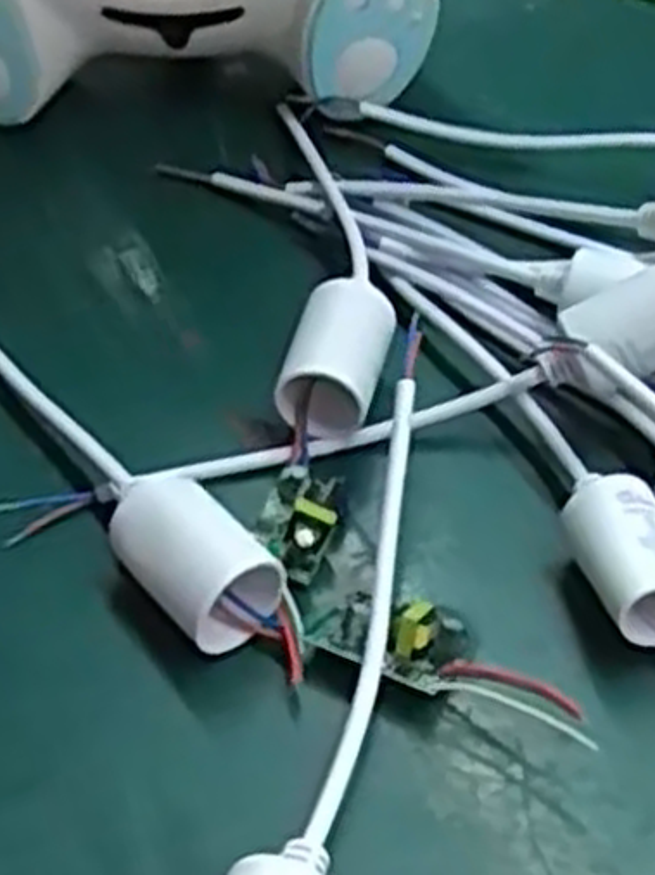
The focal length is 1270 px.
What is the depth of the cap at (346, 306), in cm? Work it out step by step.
Endpoints: (299, 120), (296, 430)
Actual size ~ 10.1 cm
Size in the image = sqrt((299 - 296)**2 + (430 - 120)**2) = 310 px
Distance = focal length * actual size / size in the image = 1270 * 10.1 / 310 = 41.4 cm
